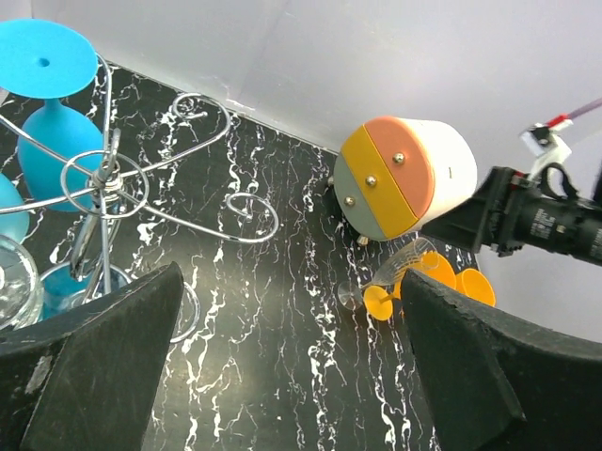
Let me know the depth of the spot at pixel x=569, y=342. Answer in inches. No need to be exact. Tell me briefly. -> From where the picture was taken, the spot at pixel x=569, y=342 is about 3 in away.
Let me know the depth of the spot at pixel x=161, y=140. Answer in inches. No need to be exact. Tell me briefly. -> From where the picture was taken, the spot at pixel x=161, y=140 is about 27 in away.
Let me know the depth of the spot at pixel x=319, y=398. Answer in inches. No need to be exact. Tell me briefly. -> From where the picture was taken, the spot at pixel x=319, y=398 is about 24 in away.
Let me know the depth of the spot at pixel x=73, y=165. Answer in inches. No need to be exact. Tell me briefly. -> From where the picture was taken, the spot at pixel x=73, y=165 is about 10 in away.
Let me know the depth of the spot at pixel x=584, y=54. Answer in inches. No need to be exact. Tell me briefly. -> From where the picture was taken, the spot at pixel x=584, y=54 is about 29 in away.
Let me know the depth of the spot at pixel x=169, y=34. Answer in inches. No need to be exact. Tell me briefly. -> From where the picture was taken, the spot at pixel x=169, y=34 is about 28 in away.
